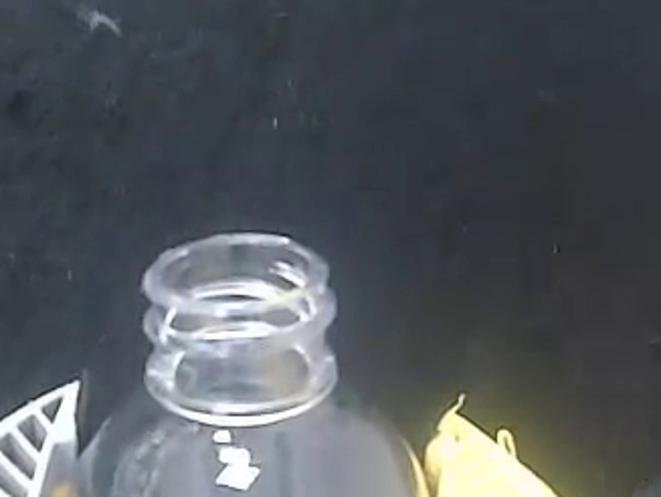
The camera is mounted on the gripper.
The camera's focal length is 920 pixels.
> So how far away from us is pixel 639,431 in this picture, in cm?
24.0 centimetres
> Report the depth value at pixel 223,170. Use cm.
25.6 centimetres
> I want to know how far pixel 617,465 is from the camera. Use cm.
23.4 centimetres
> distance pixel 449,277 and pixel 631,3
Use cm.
13.1 centimetres
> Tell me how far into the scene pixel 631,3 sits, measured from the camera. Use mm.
322 millimetres
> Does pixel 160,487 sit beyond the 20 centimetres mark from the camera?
No
